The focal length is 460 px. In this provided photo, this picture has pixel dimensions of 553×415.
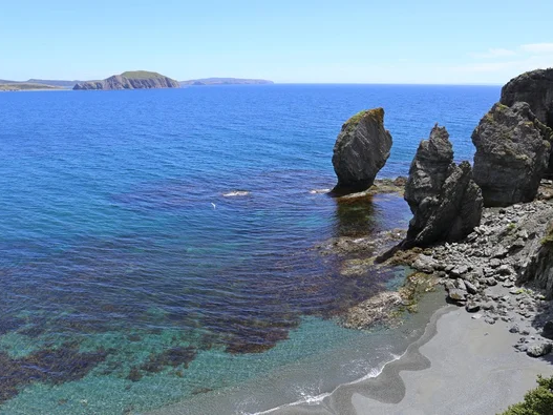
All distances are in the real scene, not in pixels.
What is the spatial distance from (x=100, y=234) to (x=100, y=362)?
2269cm

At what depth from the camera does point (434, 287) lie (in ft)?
116

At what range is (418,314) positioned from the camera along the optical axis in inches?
1254

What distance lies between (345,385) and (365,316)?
7569 mm

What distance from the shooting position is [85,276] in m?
38.5

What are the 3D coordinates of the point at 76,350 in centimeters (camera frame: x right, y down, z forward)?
(-1237, 881, 2884)

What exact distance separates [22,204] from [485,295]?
53.5 meters

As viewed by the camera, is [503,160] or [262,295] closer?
[262,295]

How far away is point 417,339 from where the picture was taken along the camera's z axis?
2888cm

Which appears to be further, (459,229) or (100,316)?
(459,229)

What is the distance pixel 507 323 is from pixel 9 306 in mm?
34371

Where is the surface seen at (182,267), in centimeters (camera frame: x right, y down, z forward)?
(-816, 517, 4023)

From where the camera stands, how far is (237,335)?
30117mm

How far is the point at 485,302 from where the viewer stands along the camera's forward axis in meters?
31.9

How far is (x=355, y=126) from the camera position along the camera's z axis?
61.3 metres

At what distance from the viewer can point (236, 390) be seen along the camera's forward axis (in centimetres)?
2498

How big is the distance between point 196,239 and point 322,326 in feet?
65.6

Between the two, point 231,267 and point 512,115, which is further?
point 512,115

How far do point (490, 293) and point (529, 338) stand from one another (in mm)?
5842

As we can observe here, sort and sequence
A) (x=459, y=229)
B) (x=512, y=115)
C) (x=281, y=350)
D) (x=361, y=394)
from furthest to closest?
1. (x=512, y=115)
2. (x=459, y=229)
3. (x=281, y=350)
4. (x=361, y=394)

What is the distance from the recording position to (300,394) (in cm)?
2439

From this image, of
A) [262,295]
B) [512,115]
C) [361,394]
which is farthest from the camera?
[512,115]

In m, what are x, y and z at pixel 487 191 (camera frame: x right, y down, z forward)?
(22.68, -1.69, 49.35)
